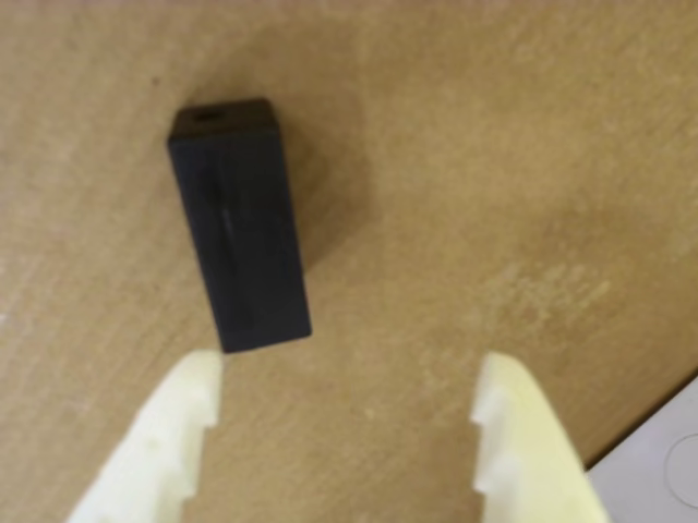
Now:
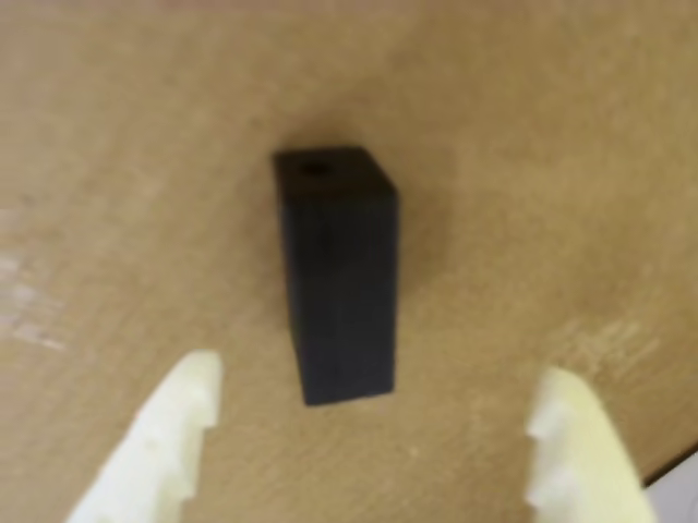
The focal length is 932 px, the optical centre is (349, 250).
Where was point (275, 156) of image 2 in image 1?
[179, 112]
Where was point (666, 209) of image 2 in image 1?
[589, 144]
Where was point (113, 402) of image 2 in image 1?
[58, 372]
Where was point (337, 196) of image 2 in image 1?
[220, 136]
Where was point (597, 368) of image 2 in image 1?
[546, 315]
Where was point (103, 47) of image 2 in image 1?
out of view
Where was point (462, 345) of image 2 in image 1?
[401, 298]
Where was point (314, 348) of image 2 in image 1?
[223, 294]
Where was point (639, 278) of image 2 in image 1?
[574, 218]
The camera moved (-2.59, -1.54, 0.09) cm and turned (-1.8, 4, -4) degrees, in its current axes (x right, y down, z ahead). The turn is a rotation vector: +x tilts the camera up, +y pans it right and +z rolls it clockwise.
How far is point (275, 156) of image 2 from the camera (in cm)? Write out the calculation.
Match in image 1: (179, 112)
Lens distortion: small
Without the rotation = (179, 112) rotated by (1.8, -4, 4) degrees = (121, 66)
Shift in x = 121 - 275 = -154 px
Pixels from centre = 121 - 349 = -228 px
Depth = (focal length * move right - pixels from centre * move ahead) / shift = (932 * (-2.59) - (-228) * 0.09) / (-154) = (-2413.88 - (-20.52)) / (-154) = -2393.36 / (-154) = 15.5 cm
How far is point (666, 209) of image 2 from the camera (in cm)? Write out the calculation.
Match in image 1: (589, 144)
Lens distortion: small
Without the rotation = (589, 144) rotated by (1.8, -4, 4) degrees = (529, 131)
Shift in x = 529 - 666 = -137 px
Pixels from centre = 529 - 349 = 180 px
Depth = (focal length * move right - pixels from centre * move ahead) / shift = (932 * (-2.59) - 180 * 0.09) / (-137) = (-2413.88 - 16.2) / (-137) = -2430.08 / (-137) = 17.7 cm
